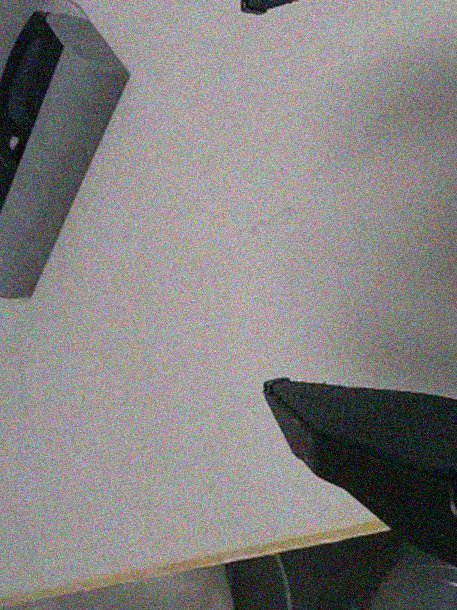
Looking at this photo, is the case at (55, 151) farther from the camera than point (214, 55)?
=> yes
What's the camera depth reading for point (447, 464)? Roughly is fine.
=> 8 centimeters
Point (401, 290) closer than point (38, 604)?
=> yes
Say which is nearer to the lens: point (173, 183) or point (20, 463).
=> point (173, 183)
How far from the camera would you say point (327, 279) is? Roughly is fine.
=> 23 centimeters
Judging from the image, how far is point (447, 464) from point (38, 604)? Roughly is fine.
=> 120 centimeters
